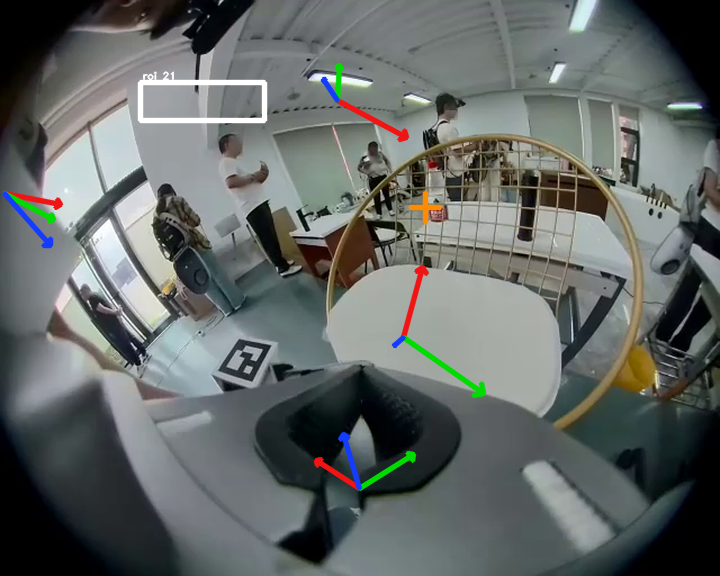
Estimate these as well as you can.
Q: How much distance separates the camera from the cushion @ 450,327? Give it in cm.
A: 25.8
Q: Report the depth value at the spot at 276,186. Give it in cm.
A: 285.3
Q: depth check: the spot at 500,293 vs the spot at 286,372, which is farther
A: spot at 500,293
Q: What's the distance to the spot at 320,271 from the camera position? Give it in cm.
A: 171.8
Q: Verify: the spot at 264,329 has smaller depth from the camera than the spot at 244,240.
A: Yes
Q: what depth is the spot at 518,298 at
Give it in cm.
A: 24.3
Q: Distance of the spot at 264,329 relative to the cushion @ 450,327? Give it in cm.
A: 138.1
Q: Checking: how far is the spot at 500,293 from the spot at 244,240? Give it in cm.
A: 339.0
